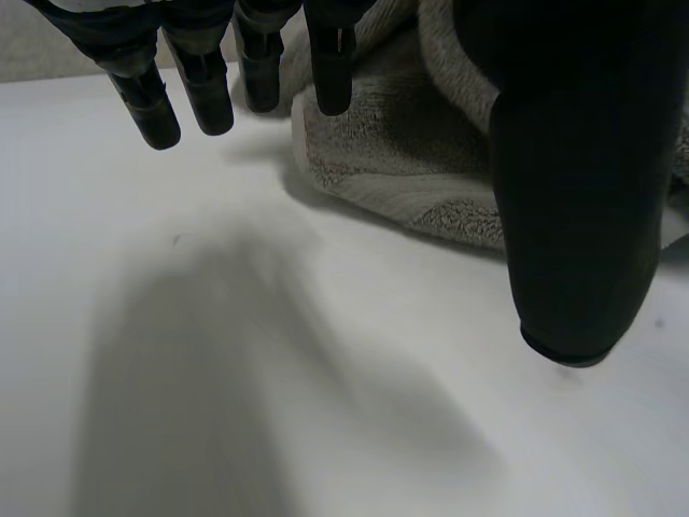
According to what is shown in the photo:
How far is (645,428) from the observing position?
19.8 cm

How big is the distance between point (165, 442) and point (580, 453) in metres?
0.183

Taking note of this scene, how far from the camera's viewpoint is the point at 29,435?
18.0 cm

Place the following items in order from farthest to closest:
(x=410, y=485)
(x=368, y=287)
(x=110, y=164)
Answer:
(x=110, y=164), (x=368, y=287), (x=410, y=485)

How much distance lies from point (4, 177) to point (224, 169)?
0.173 metres

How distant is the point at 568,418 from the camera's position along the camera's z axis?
19.9cm

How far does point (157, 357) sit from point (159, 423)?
0.125ft

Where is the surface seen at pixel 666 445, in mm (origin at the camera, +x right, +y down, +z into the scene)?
(147, 84, 192)

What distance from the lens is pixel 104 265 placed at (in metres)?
0.263

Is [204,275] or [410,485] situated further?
[204,275]

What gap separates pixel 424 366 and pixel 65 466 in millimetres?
165

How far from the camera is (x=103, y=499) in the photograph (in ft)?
0.534

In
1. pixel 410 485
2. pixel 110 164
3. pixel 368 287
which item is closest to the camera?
pixel 410 485

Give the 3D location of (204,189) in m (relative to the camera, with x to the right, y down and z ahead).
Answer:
(-0.113, -0.058, 0.337)

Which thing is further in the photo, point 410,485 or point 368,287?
point 368,287

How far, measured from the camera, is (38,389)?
19.6 cm

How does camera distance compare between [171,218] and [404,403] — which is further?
[171,218]

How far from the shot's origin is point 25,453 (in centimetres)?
17.4

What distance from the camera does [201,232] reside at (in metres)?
0.295

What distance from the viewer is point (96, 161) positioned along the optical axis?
367 mm

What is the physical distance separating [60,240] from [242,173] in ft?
0.472

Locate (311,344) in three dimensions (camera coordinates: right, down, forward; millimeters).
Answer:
(-18, 44, 226)

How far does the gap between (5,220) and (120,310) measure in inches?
5.41
